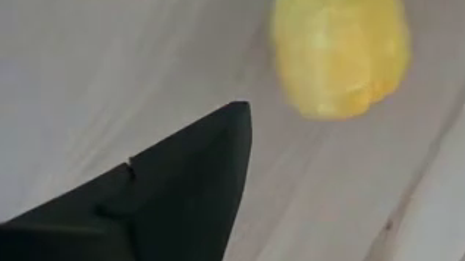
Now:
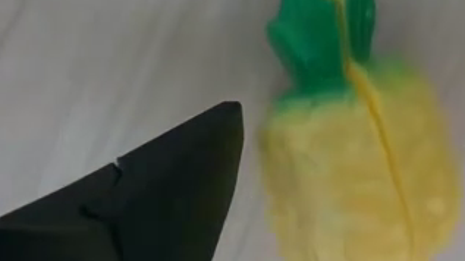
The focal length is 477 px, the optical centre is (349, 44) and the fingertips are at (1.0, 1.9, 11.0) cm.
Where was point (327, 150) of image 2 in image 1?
[323, 9]
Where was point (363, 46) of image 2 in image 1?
out of view
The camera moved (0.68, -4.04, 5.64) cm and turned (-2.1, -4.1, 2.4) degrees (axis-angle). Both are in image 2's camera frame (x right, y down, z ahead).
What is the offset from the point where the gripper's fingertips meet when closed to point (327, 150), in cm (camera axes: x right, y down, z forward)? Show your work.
Same point in image 1: (323, 9)
Lens distortion: small
Without the rotation = (323, 9) rotated by (2.1, 4.1, -2.4) degrees = (355, -8)
Parallax in y = -8 − 150 = -158 px
Pixels from centre = -8 − 44 = -52 px
Depth = (focal length × move down − pixels from centre × move ahead) / parallax = (477 × (-4.04) − (-52) × 5.64) / (-158) = (-1927.08 − (-293.28)) / (-158) = -1633.8 / (-158) = 10.3 cm
Right of the camera = (x − centre x) × depth / focal length = (327 − 349) × 10.3 / 477 = -0.5 cm
Down from the camera = (y − centre y) × depth / focal length = (150 − 44) × 10.3 / 477 = 2.3 cm
From the fingertips = (right, down, depth) − fingertips = (-0.5, 2.3, 10.3) − (1.0, 1.9, 11.0) = (-1.5, 0.4, -0.7) cm
Would closing now pinch that exact spot? yes
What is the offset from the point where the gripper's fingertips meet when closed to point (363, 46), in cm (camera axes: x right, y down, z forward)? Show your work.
Same point in image 1: out of view, so can't triangulate
Depth ≈ 11.2 cm
Right of the camera = (x − centre x) × depth / focal length = (363 − 349) × 11.2 / 477 = 0.3 cm
Down from the camera = (y − centre y) × depth / focal length = (46 − 44) × 11.2 / 477 = 0.0 cm
From the fingertips = (right, down, depth) − fingertips = (0.3, 0.0, 11.2) − (1.0, 1.9, 11.0) = (-0.7, -1.9, 0.2) cm
Would closing now pinch that exact spot? maybe
